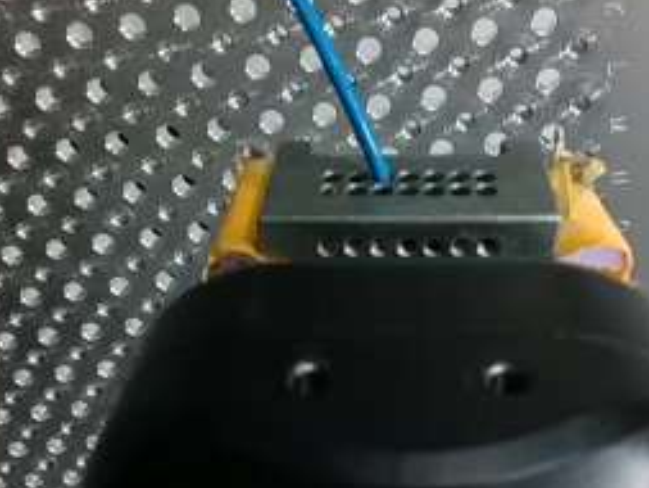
Question: State how much farther from the camera the spot at pixel <239, 6> is than the spot at pixel <244, 363>.
Answer: 18.9 cm.

Question: State how much farther from the camera the spot at pixel <70, 124> is than the spot at pixel <591, 461>.
Answer: 23.0 cm.

Question: State how much farther from the camera the spot at pixel <103, 227> is than the spot at pixel <329, 281>.
Answer: 22.7 cm.

Question: How much distance separates the camera from the spot at pixel <419, 417>?
Answer: 7.1 cm.

